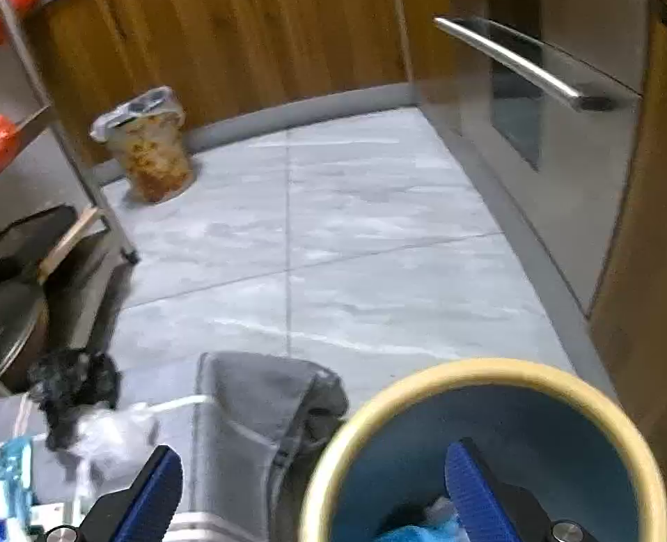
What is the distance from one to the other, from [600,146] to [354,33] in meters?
1.043

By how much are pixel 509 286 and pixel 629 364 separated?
335 millimetres

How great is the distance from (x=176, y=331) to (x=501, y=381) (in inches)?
26.05

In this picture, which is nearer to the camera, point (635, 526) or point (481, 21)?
point (635, 526)

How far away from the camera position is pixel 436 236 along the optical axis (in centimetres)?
86.5

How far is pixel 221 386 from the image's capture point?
0.413 meters

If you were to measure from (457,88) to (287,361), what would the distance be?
0.744 m

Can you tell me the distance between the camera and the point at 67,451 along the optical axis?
30.6cm

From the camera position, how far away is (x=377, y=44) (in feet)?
4.101

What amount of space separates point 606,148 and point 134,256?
39.79 inches

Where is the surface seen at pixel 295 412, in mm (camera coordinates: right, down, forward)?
(-42, 155, 455)

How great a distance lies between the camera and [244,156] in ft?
4.400

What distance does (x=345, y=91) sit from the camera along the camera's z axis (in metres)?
1.356

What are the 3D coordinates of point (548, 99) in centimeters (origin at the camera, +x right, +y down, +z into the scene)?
(28.7, -24.1, 49.5)

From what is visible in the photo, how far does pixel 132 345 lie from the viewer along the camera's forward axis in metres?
0.797

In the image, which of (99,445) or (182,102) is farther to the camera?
(182,102)

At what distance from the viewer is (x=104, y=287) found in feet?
2.722

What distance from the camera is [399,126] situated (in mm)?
1307

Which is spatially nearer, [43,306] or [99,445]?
[99,445]

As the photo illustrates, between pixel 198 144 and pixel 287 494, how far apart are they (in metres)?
1.249

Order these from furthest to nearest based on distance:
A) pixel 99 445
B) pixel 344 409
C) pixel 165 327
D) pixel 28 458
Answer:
pixel 165 327, pixel 344 409, pixel 28 458, pixel 99 445

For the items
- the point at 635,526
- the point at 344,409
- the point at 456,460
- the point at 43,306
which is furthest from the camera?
the point at 43,306

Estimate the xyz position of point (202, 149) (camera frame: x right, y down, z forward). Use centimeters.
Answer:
(-45.7, -44.4, 143.7)
